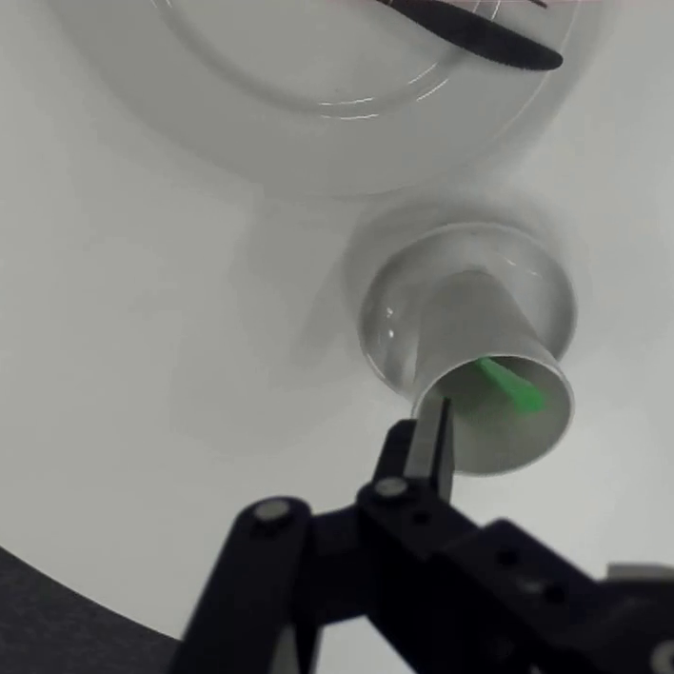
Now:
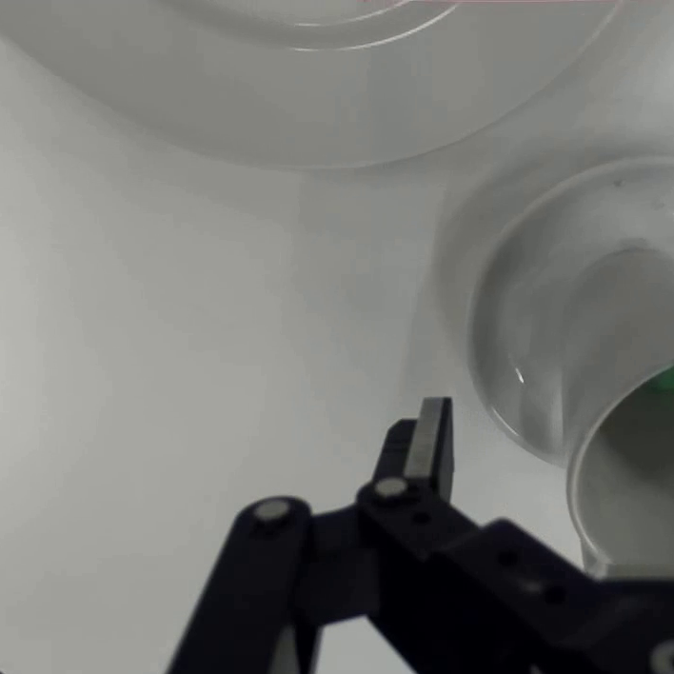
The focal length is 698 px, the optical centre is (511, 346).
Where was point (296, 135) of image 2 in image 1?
[270, 163]
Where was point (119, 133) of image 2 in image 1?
[138, 129]
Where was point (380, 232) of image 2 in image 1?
[311, 230]
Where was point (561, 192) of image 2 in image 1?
[437, 229]
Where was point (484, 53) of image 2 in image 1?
[405, 140]
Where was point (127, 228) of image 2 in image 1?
[126, 192]
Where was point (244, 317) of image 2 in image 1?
[200, 267]
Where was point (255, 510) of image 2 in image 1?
on the gripper
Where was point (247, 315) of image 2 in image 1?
[203, 266]
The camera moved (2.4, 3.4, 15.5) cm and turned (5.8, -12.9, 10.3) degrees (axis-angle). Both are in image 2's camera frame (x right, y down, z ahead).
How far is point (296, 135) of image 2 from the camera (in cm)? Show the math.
Match in image 1: (270, 163)
Lens distortion: small
Corrected for the turn = (270, 163) rotated by (-5.8, 12.9, -10.3) degrees = (418, 273)
Parallax in y = 273 - 135 = 138 px
Pixels from centre = 273 - 346 = -73 px
Depth = (focal length × move down - pixels from centre × move ahead) / parallax = (698 × 3.4 - (-73) × 15.5) / 138 = (2373.2 - (-1131.5)) / 138 = 3504.7 / 138 = 25.4 cm
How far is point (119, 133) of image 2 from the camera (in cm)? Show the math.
Match in image 1: (138, 129)
Lens distortion: small
Corrected for the turn = (138, 129) rotated by (-5.8, 12.9, -10.3) degrees = (303, 269)
Parallax in x = 303 - 119 = 184 px
Pixels from centre = 303 - 511 = -208 px
Depth = (focal length × move right - pixels from centre × move ahead) / parallax = (698 × 2.4 - (-208) × 15.5) / 184 = (1675.2 - (-3224)) / 184 = 4899.2 / 184 = 26.6 cm
